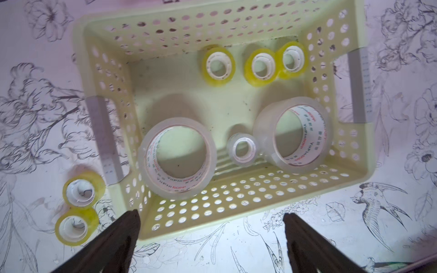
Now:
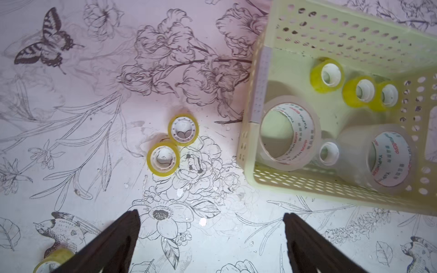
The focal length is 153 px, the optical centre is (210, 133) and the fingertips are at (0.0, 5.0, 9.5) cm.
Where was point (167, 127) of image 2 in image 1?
[63, 196]
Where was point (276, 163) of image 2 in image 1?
[178, 193]
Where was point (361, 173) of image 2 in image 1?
[276, 161]
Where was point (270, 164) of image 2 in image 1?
[171, 197]
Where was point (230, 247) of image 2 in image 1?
[182, 269]
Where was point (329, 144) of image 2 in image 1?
[242, 139]
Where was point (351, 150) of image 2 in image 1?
[265, 137]
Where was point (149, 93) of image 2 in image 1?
[35, 168]
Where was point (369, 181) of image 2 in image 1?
[286, 166]
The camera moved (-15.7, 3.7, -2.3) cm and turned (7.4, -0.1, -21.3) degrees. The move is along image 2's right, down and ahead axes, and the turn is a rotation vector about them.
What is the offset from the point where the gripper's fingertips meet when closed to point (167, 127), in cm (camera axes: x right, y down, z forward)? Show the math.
Same point in image 1: (63, 196)
Lens distortion: small
With the camera's turn undone = (63, 196) rotated by (-7.4, 0.1, 21.3) degrees = (41, 158)
Parallax in x = 41 - 167 = -126 px
Pixels from centre = 41 - 210 = -169 px
Depth = (focal length × move right - pixels from centre × move ahead) / parallax = (153 × (-15.7) - (-169) × (-2.3)) / (-126) = (-2402.1 - 388.7) / (-126) = -2790.8 / (-126) = 22.1 cm
Right of the camera = (x - centre x) × depth / focal length = (167 - 210) × 22.1 / 153 = -6.2 cm
Down from the camera = (y - centre y) × depth / focal length = (127 - 133) × 22.1 / 153 = -0.9 cm
Offset = (right, down, depth) - fingertips = (-6.2, -0.9, 22.1) - (0.0, 5.0, 9.5) = (-6.2, -5.9, 12.6) cm
Would closing now pinch that exact spot? no
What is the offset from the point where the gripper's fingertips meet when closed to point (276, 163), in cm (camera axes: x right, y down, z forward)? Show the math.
Same point in image 1: (178, 193)
Lens distortion: small
With the camera's turn undone = (178, 193) rotated by (-7.4, 0.1, 21.3) degrees = (152, 200)
Parallax in x = 152 - 276 = -124 px
Pixels from centre = 152 - 210 = -58 px
Depth = (focal length × move right - pixels from centre × move ahead) / parallax = (153 × (-15.7) - (-58) × (-2.3)) / (-124) = (-2402.1 - 133.4) / (-124) = -2535.5 / (-124) = 20.4 cm
Right of the camera ≈ 8.7 cm
Down from the camera ≈ 3.7 cm
Offset = (right, down, depth) - fingertips = (8.7, 3.7, 20.4) - (0.0, 5.0, 9.5) = (8.7, -1.3, 10.9) cm
Would closing now pinch that exact spot? no
